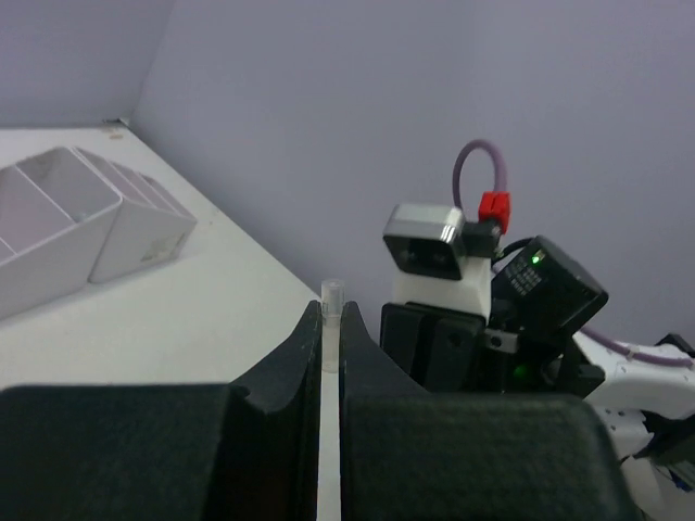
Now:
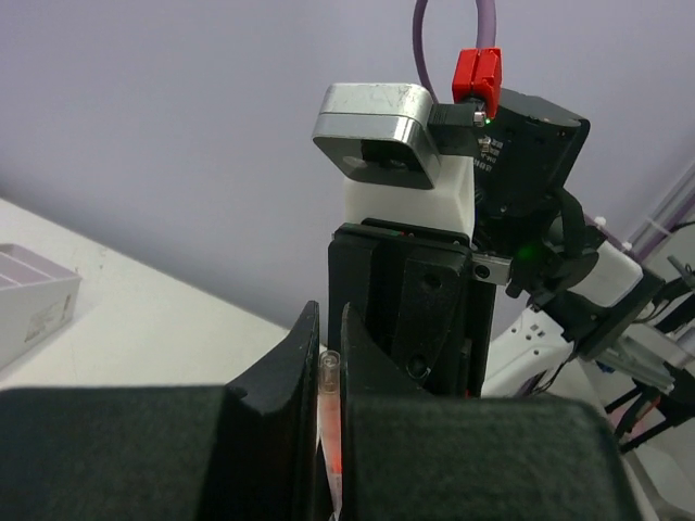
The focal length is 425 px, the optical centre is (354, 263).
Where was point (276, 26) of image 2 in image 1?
[424, 43]
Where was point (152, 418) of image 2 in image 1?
on the gripper
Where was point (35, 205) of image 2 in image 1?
[171, 160]
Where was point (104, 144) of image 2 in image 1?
[244, 120]
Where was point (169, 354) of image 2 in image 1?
[249, 312]
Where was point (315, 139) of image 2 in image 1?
moved
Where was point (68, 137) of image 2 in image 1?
[217, 107]
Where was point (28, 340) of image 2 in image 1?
[143, 261]
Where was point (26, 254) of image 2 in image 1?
[161, 190]
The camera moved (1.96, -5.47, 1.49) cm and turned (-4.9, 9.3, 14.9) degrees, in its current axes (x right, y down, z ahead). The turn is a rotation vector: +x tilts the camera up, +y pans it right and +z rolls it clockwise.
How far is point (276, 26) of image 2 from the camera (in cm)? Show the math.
In image 1: (424, 43)
Lens distortion: small
Without the rotation = (424, 43) rotated by (4.9, -9.3, -14.9) degrees = (291, -7)
Parallax in y = -7 - 26 = -33 px
Pixels from centre = -7 - 263 = -270 px
Depth = (focal length · move down - pixels from centre · move ahead) / parallax = (425 · (-5.47) - (-270) · 1.49) / (-33) = (-2324.75 - (-402.3)) / (-33) = -1922.45 / (-33) = 58.3 cm
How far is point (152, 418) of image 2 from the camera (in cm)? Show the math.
In image 1: it moves with the camera, so can't triangulate
Estimated depth ≈ 3.9 cm
